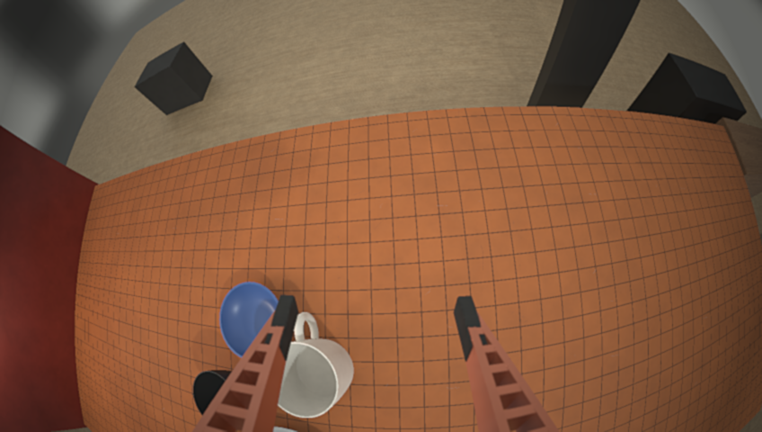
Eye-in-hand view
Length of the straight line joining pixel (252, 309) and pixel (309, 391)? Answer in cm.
14 centimetres
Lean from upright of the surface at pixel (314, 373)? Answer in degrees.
90°
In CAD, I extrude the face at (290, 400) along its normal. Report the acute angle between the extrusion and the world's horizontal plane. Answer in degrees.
1°
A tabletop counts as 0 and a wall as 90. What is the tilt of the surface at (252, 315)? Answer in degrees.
0°
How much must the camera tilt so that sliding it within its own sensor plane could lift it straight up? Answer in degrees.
70°
